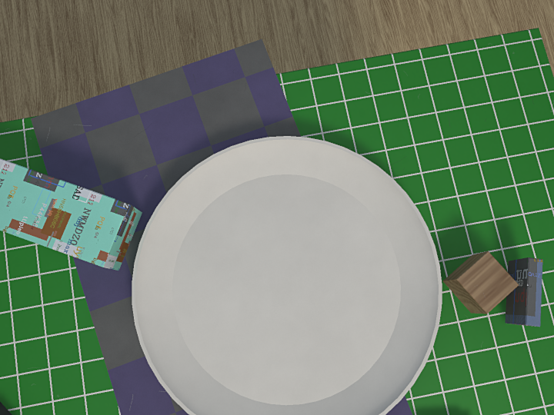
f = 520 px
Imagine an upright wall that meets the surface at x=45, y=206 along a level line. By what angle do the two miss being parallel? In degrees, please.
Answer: 90
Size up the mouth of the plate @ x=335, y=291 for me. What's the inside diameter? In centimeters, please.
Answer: 26
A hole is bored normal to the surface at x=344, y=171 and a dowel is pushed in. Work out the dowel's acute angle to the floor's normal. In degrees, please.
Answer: 27
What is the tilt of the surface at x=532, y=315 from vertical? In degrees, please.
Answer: 90
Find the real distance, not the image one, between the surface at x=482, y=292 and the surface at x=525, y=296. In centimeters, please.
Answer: 4
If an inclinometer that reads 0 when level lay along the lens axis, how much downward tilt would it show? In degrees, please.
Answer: 79
